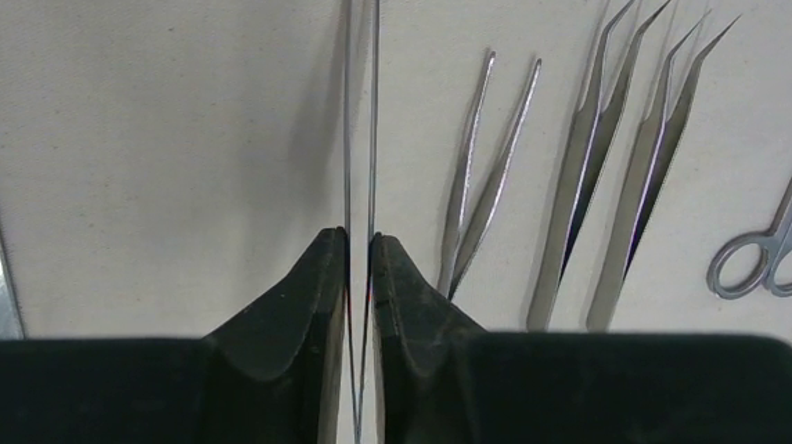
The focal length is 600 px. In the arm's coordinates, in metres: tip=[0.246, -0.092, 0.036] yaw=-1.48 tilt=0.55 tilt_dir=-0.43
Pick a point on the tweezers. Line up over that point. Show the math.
Tweezers: pixel (661, 127)
Spot straight below the gripper: (333, 206)
Gap right in the image ≈ 0.105 m
Gap up in the image ≈ 0.016 m
Image right, in the arm's axes = (cos(yaw), sin(yaw)) = (cos(-1.48), sin(-1.48)) = (0.091, -0.996)
Image up, in the arm's axes = (-sin(yaw), cos(yaw)) = (0.996, 0.091)
Move = gap right × image right + gap up × image up = 0.105 × (0.091, -0.996) + 0.016 × (0.996, 0.091) = (0.025, -0.103) m
Goal = tip + move = (0.246, -0.092) + (0.025, -0.103) = (0.271, -0.195) m
Distance to move = √(0.025² + (-0.103)²) = 0.106 m
Lined up before the move (within 0.02 m)? 0.106 ≥ 0.02, so no
